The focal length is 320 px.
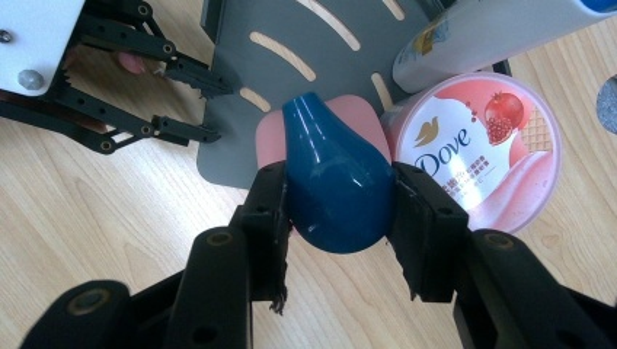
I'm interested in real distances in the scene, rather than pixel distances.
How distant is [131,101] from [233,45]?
8.4 cm

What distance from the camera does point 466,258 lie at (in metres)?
0.072

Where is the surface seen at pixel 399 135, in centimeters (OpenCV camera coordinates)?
(5.0, -2.1, 17.1)

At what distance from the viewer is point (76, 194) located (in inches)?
9.11

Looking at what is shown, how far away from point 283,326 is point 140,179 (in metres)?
0.159

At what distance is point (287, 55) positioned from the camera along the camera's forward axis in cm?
23.1

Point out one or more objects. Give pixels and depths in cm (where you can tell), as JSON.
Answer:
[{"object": "dark grey slotted rack", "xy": [291, 29], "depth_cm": 22.8}, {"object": "pink-lidded Dove jar", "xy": [472, 153], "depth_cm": 17.3}, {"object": "white bottle", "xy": [496, 35], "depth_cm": 12.6}, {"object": "blue cap", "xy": [603, 5]}]

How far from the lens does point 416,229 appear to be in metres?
0.084

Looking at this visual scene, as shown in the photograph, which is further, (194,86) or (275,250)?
(194,86)

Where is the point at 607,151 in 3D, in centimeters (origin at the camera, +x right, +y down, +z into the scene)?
(24.4, -1.9, 25.5)

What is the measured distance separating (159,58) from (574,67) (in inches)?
11.98

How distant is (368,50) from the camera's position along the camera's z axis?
9.19 inches

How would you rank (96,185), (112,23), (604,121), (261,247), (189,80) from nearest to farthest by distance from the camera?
(261,247) < (112,23) < (189,80) < (96,185) < (604,121)

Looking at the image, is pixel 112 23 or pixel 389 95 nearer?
pixel 112 23

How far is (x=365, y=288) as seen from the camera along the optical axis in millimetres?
253

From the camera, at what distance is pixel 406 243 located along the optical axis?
91 mm

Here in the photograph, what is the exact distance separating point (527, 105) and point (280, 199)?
0.164 metres

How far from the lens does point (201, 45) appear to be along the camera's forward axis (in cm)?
22.7
